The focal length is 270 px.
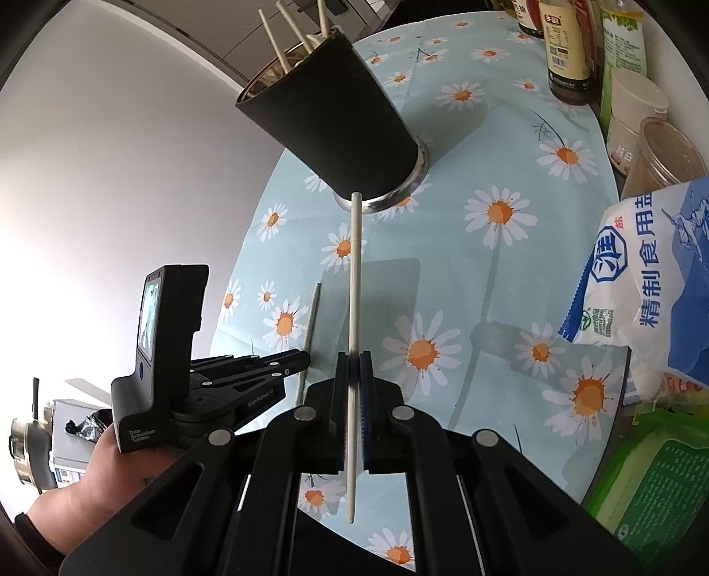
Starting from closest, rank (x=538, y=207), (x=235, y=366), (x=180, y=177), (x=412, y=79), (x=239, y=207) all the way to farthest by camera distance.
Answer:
(x=538, y=207) → (x=235, y=366) → (x=412, y=79) → (x=180, y=177) → (x=239, y=207)

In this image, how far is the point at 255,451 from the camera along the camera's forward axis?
2.62 inches

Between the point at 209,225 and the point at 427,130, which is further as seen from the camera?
the point at 209,225

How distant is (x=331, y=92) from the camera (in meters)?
0.152

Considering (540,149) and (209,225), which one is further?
(209,225)

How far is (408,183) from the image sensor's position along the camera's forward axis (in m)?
0.246

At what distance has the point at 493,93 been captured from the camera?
22.5cm

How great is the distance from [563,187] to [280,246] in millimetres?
319

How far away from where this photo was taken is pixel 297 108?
6.19 inches

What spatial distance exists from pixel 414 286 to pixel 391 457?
16.8 centimetres

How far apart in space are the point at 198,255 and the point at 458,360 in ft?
4.841

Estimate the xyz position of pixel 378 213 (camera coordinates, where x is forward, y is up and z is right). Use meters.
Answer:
(0.263, 0.080, 0.027)

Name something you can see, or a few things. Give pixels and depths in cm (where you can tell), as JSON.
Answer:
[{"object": "black utensil cup", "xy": [341, 119], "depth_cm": 17.3}, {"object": "salt bag", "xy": [642, 275]}]

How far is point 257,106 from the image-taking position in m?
0.154

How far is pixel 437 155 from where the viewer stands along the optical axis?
0.245 m

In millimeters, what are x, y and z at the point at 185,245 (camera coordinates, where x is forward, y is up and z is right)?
(1234, 256, -881)

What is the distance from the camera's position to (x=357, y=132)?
0.188 metres

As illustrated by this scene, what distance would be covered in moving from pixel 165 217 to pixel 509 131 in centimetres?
144.0
